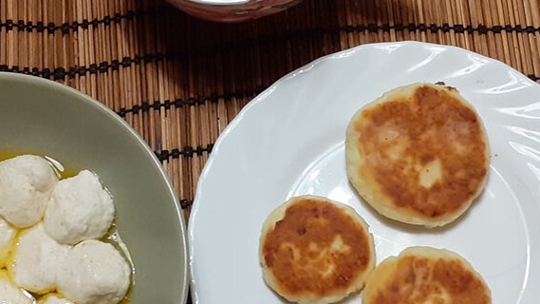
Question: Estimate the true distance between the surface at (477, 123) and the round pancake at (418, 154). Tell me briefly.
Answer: That's roughly 0.031m.

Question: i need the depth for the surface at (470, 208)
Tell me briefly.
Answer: Its depth is about 0.533m.

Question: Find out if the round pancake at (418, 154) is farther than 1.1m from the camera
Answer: No.

